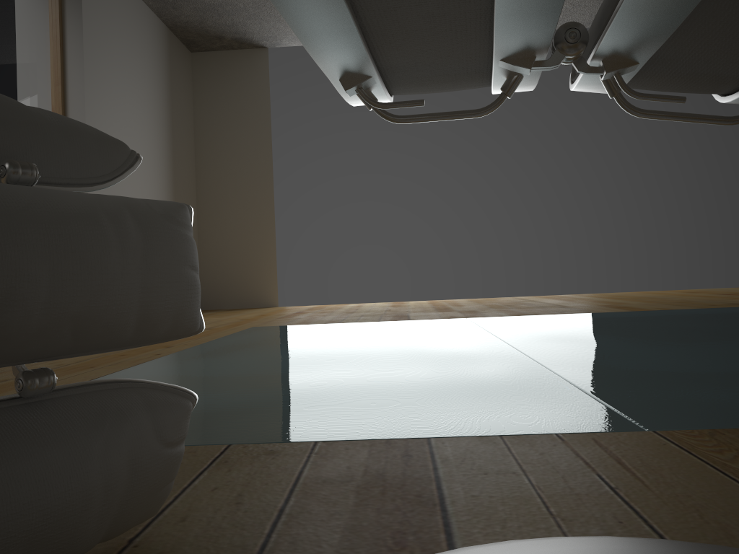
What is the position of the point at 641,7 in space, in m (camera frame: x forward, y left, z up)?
(0.30, -0.13, 0.12)

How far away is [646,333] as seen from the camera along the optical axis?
6.97ft

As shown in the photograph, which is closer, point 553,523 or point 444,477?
point 553,523

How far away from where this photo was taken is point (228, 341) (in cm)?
253

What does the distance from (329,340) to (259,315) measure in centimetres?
220

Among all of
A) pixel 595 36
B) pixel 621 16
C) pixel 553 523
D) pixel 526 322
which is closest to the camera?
pixel 621 16

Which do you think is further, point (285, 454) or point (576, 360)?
point (576, 360)

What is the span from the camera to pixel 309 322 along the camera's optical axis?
353cm

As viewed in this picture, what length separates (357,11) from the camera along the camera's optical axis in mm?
313

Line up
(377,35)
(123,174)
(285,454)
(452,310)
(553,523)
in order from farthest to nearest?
(452,310)
(285,454)
(123,174)
(553,523)
(377,35)

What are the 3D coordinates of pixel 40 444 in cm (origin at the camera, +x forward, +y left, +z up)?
(45, 23, -13)

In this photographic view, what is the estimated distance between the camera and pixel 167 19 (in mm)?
5299

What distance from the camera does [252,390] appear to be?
1.33m

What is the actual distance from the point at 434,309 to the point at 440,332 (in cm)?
182

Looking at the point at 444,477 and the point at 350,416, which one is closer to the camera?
the point at 444,477

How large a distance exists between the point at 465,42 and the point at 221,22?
18.2 feet

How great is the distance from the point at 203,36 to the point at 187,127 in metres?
0.82

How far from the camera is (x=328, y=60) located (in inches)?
14.3

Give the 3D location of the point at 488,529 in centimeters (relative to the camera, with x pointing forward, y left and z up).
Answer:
(56, -10, -24)

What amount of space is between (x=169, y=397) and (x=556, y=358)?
1.25m

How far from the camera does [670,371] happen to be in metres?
1.34

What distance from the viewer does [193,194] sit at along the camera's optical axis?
5.97m

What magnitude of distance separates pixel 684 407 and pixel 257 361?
1163mm
